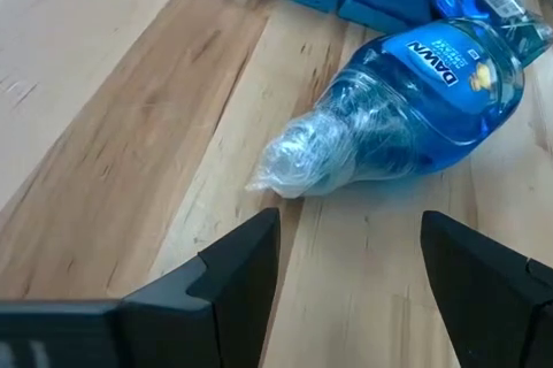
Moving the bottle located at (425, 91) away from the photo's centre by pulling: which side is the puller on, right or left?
right
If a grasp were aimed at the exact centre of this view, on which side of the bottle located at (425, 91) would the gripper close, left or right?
left
